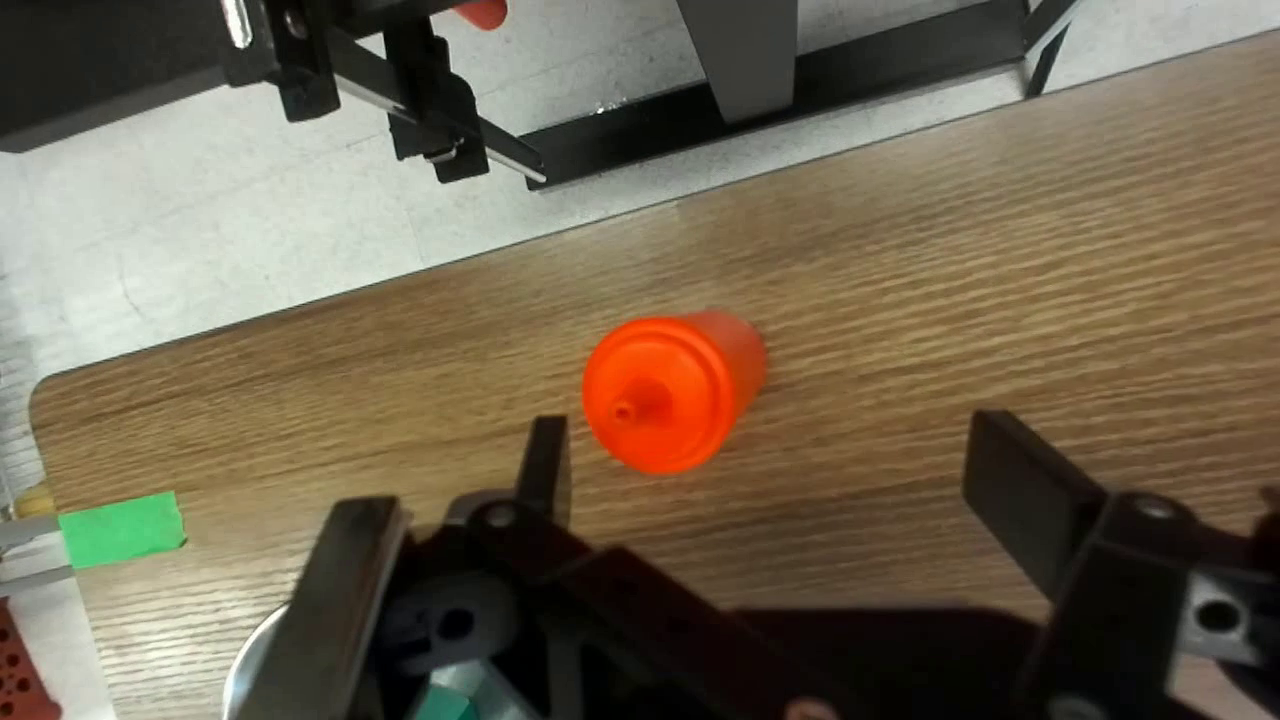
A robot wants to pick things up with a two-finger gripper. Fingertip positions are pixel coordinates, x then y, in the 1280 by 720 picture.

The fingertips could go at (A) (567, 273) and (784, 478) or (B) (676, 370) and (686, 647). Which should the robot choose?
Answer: A

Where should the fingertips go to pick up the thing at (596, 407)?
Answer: [[581, 313], [758, 451]]

